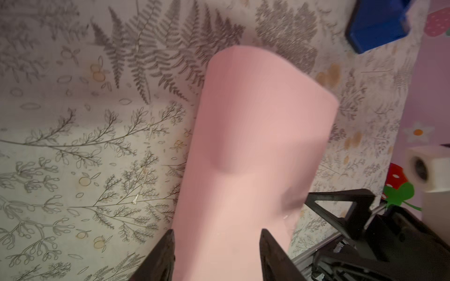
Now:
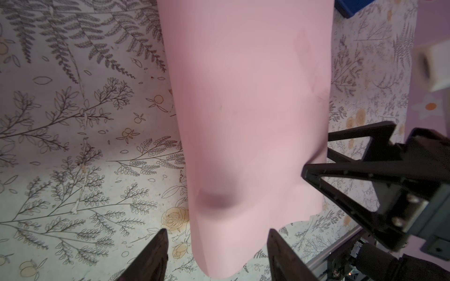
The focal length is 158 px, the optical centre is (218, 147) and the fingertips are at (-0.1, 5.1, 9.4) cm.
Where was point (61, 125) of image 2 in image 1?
[133, 136]
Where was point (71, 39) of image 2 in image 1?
[148, 70]
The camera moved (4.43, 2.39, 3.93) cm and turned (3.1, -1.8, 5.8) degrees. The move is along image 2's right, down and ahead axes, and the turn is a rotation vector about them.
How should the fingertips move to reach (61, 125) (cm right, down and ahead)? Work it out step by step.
In image 1: (133, 136)
Lens distortion: small
Without the rotation = (133, 136) rotated by (-3.1, 1.8, -5.8) degrees = (139, 153)
Parallax in x = 139 - 61 = 78 px
Pixels from centre = 139 - 218 = -79 px
Depth = (focal length × move right - pixels from centre × move ahead) / parallax = (158 × 4.43 - (-79) × 3.93) / 78 = (699.94 - (-310.47)) / 78 = 1010.41 / 78 = 13.0 cm
Right of the camera = (x - centre x) × depth / focal length = (61 - 218) × 13.0 / 158 = -12.9 cm
Down from the camera = (y - centre y) × depth / focal length = (125 - 147) × 13.0 / 158 = -1.8 cm
From the fingertips = (right, down, depth) - fingertips = (-12.9, -1.8, 13.0) - (-0.1, 5.1, 9.4) = (-12.8, -6.9, 3.6) cm
Between the fingers? no
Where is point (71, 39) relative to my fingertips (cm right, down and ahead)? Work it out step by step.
In image 1: (148, 70)
Lens distortion: small
Without the rotation = (148, 70) rotated by (-3.1, 1.8, -5.8) degrees = (149, 88)
Parallax in x = 149 - 71 = 78 px
Pixels from centre = 149 - 218 = -69 px
Depth = (focal length × move right - pixels from centre × move ahead) / parallax = (158 × 4.43 - (-69) × 3.93) / 78 = (699.94 - (-271.17)) / 78 = 971.11 / 78 = 12.5 cm
Right of the camera ≈ -11.6 cm
Down from the camera ≈ -8.1 cm
From the fingertips = (right, down, depth) - fingertips = (-11.6, -8.1, 12.5) - (-0.1, 5.1, 9.4) = (-11.5, -13.2, 3.1) cm
Between the fingers? no
